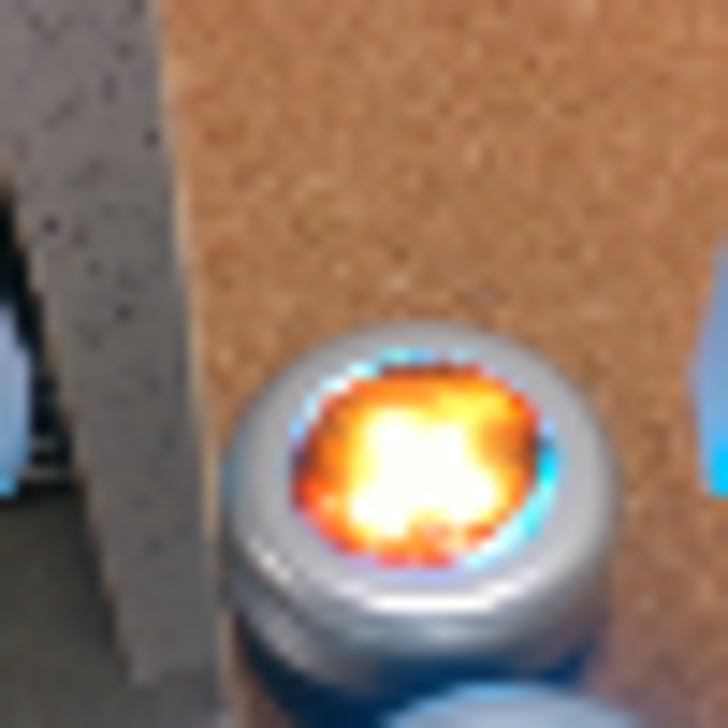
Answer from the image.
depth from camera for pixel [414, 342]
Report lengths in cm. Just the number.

26.9

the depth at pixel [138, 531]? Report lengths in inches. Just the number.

57.9

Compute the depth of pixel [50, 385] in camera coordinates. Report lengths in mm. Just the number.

1767

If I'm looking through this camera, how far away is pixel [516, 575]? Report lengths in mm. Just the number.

242

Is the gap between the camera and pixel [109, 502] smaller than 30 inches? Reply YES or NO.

NO

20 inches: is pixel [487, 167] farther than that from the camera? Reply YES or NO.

NO

